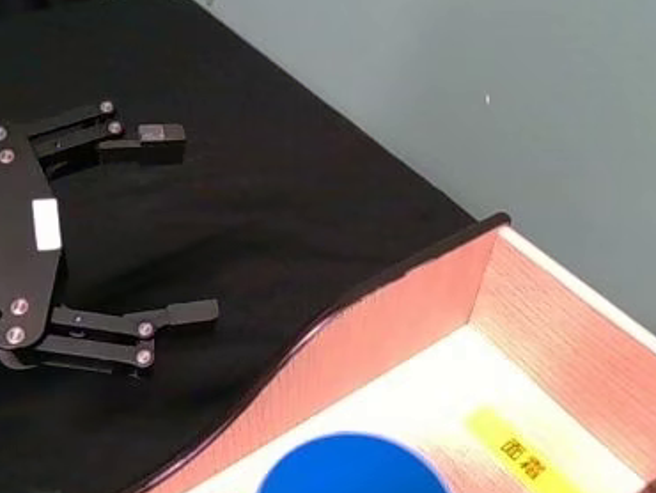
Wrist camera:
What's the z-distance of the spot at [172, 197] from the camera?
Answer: 48 cm
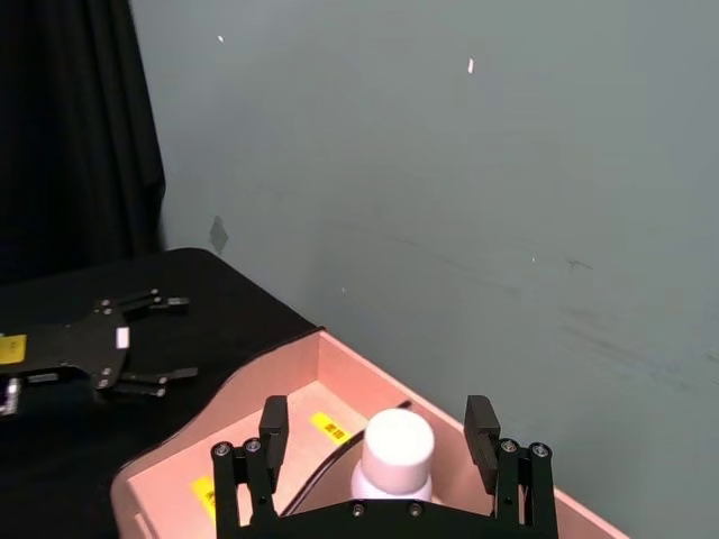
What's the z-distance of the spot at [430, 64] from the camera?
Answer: 41 cm
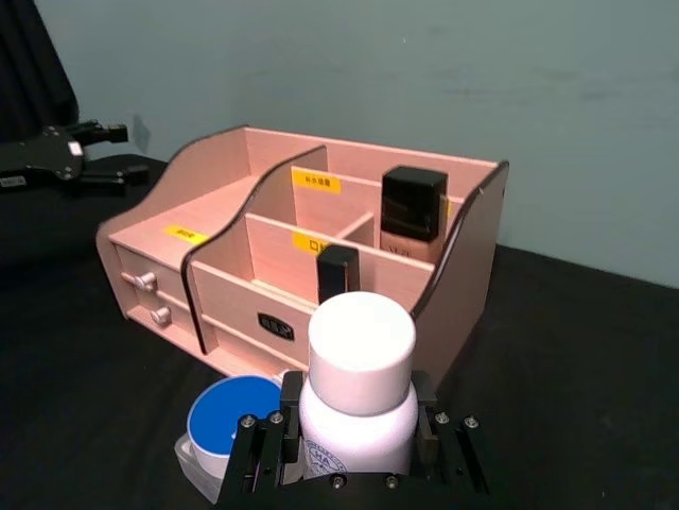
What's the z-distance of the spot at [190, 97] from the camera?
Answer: 70 cm
